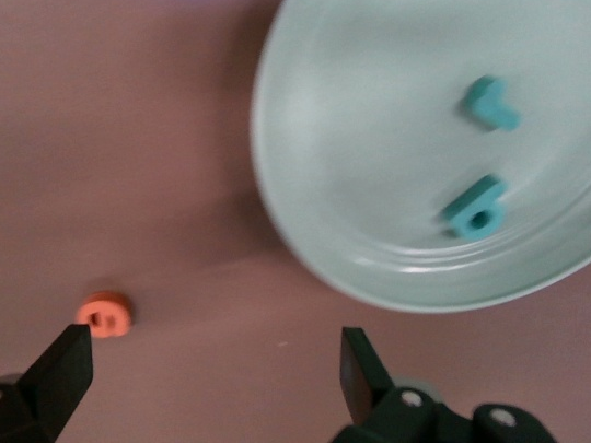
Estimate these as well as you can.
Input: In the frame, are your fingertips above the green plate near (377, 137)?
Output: No.
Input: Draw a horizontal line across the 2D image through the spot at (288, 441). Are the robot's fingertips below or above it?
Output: Above.
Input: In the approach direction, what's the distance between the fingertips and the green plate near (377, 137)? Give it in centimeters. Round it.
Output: Approximately 4cm.
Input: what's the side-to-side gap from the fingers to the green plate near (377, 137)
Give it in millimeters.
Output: Right: 70mm.
